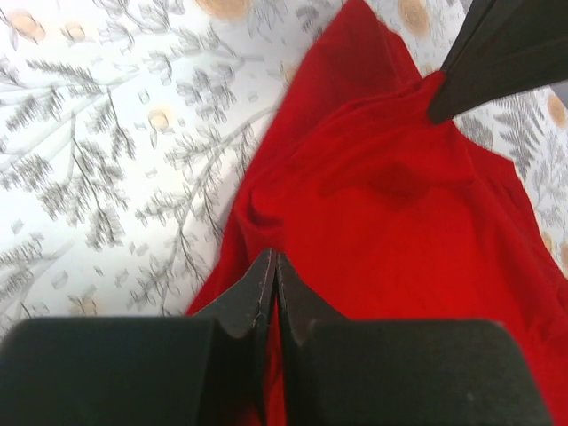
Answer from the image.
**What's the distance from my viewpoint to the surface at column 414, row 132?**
211 millimeters

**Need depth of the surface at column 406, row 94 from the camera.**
187 millimeters

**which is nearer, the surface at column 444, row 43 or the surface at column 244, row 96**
the surface at column 244, row 96

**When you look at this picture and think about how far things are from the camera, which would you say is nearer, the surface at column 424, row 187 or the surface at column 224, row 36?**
the surface at column 224, row 36

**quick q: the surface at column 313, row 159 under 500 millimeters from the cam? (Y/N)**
Y

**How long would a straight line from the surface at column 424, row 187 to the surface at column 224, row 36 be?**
162 millimeters

